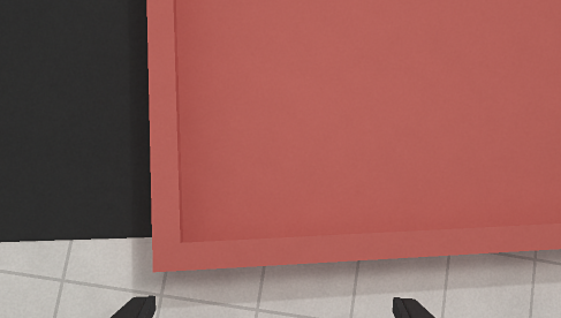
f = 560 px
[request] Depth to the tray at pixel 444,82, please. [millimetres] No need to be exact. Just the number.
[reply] 187
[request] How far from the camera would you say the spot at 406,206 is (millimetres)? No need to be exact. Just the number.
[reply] 178
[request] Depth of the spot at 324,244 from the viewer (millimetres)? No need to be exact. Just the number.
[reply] 160
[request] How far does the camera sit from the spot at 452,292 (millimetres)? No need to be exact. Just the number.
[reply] 178
